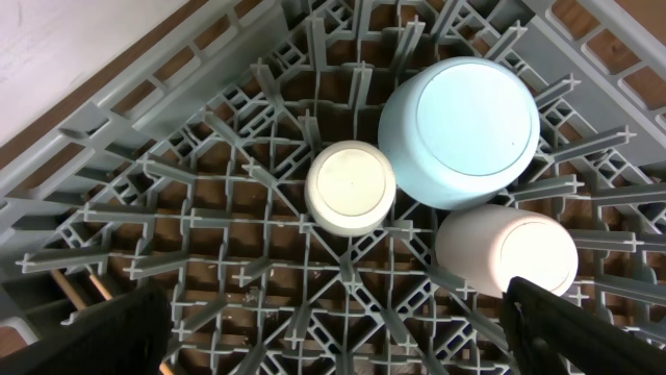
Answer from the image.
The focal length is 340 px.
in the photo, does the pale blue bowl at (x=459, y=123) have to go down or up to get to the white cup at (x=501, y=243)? Down.
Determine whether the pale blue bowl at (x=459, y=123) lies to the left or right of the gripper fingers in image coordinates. Right.
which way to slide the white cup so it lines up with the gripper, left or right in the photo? Left.
